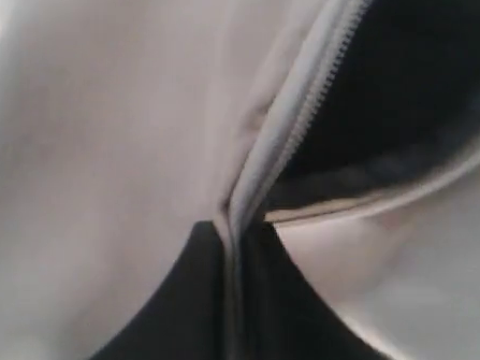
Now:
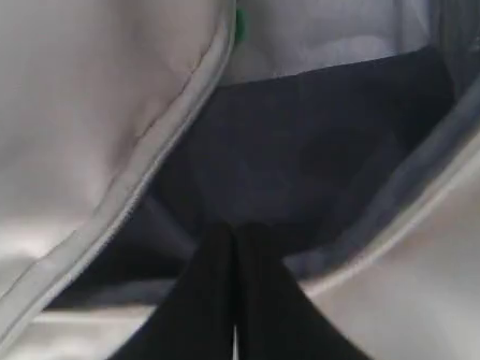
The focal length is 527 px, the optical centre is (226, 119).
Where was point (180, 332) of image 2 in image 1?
on the gripper
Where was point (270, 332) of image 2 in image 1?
on the gripper
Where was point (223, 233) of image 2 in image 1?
on the gripper
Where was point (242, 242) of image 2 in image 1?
on the gripper
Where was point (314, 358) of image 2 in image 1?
on the gripper
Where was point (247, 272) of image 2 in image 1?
on the gripper
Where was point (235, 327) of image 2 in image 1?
on the gripper
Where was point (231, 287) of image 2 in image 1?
on the gripper
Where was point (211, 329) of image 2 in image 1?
on the gripper
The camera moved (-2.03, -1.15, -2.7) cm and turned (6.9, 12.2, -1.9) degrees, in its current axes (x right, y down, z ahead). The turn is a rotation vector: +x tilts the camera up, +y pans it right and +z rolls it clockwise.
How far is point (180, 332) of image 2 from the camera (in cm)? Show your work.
Same point in image 1: it moves with the camera, so can't triangulate
Depth by eye ≈ 7.5 cm
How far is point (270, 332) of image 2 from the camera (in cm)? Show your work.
Same point in image 1: it moves with the camera, so can't triangulate
Depth by eye ≈ 7.5 cm
